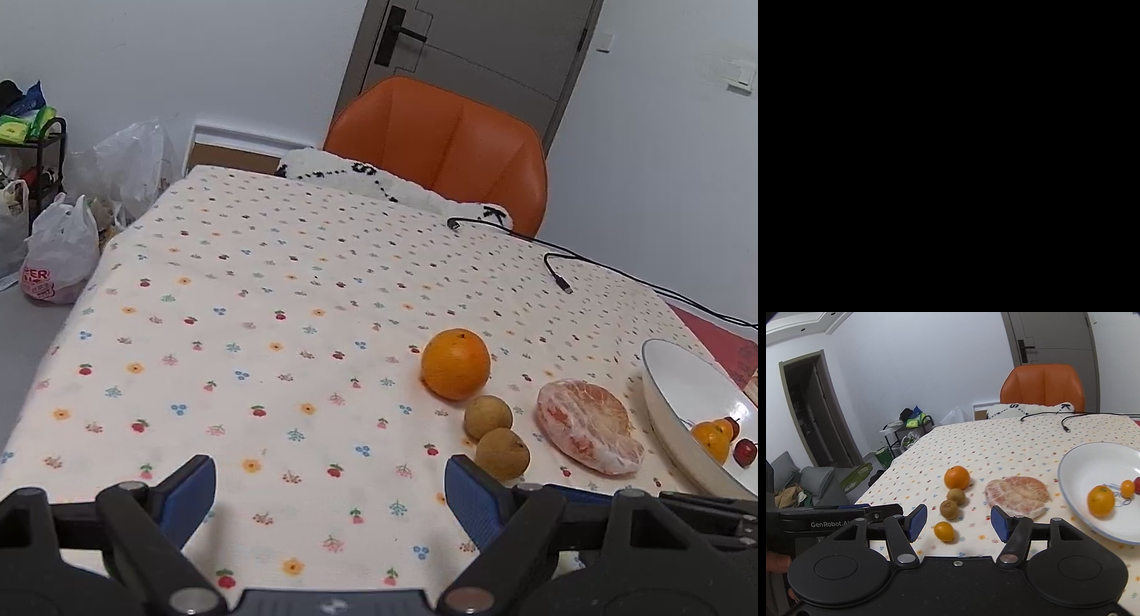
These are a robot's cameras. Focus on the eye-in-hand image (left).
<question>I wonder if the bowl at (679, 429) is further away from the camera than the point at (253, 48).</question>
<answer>nope</answer>
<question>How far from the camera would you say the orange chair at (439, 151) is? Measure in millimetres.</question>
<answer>1001 mm</answer>
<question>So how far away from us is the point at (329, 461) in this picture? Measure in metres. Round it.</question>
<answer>0.20 m</answer>
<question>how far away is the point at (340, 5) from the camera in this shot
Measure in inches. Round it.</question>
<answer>56 in</answer>
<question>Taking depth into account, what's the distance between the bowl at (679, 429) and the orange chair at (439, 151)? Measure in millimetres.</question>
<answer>847 mm</answer>
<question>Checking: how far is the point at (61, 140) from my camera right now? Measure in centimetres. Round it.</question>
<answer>139 cm</answer>
